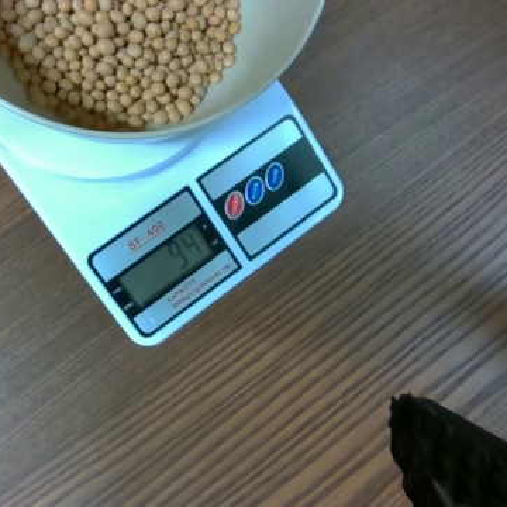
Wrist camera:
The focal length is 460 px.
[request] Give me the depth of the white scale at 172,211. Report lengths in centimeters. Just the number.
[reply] 24.8
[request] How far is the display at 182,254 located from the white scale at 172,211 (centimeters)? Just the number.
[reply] 2.4
